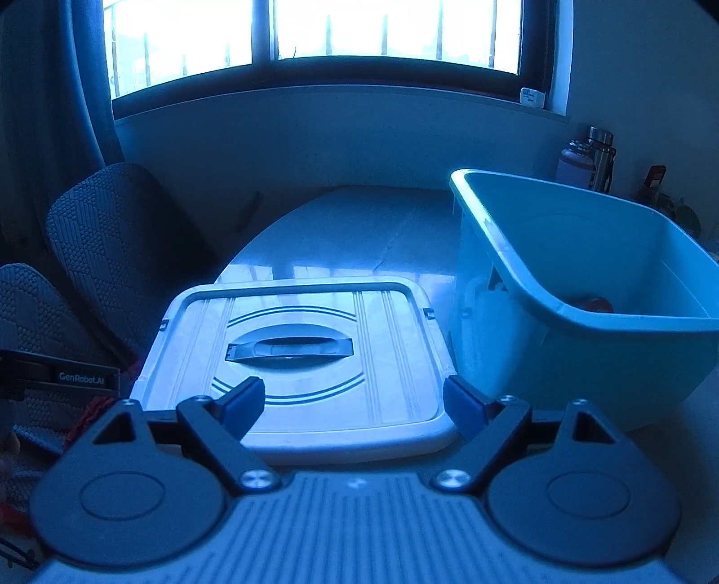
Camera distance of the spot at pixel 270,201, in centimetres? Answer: about 78.7 centimetres
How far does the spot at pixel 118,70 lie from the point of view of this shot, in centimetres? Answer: about 67.3 centimetres
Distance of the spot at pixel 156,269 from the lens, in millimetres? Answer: about 680 millimetres
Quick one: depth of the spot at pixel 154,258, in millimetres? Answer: about 678 millimetres
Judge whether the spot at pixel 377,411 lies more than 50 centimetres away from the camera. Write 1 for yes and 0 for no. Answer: 0
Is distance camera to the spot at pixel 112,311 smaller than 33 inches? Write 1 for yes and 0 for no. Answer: 1
